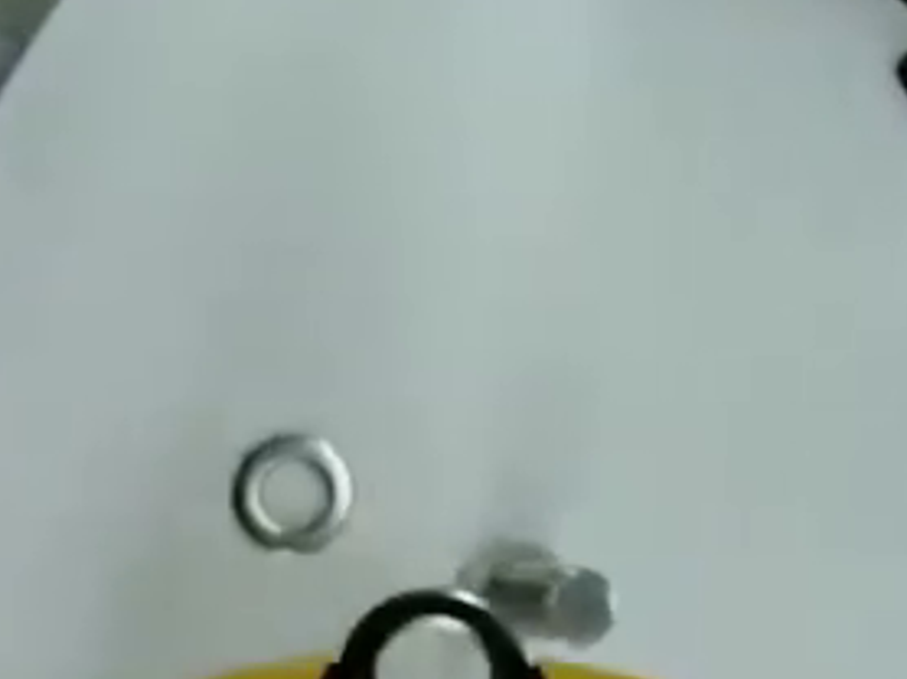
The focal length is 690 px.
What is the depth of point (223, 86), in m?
0.240
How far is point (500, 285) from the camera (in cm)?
23.3
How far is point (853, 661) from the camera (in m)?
0.214
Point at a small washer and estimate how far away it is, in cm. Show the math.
Pixel: (308, 536)
Opposite edges: (233, 494), (350, 494)
Apparent size = 350 − 233 = 117 px
Real size ≈ 3.6 cm
Depth = focal length × real size / apparent size = 690 × 3.6 / 117 = 21.2 cm
